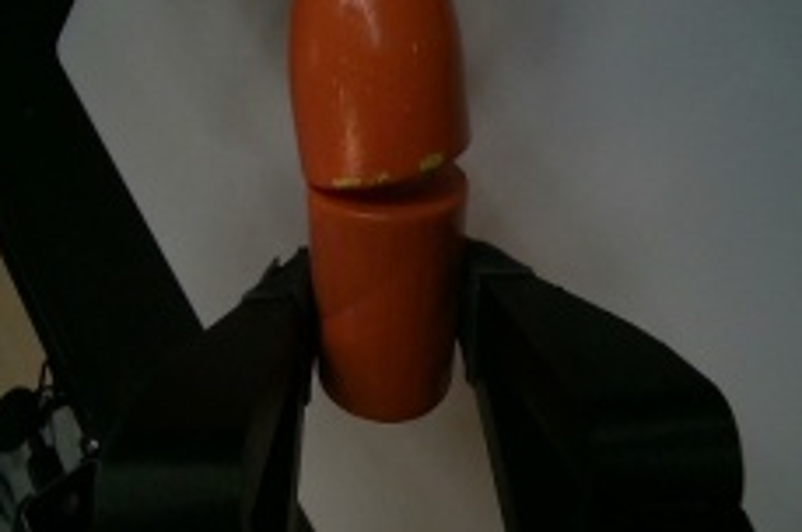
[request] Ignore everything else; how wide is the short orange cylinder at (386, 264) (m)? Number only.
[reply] 0.028
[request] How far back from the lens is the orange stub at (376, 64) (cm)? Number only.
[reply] 9.2
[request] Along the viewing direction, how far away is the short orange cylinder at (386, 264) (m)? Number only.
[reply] 0.100
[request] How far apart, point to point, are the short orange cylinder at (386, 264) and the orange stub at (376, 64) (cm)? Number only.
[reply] 2.7
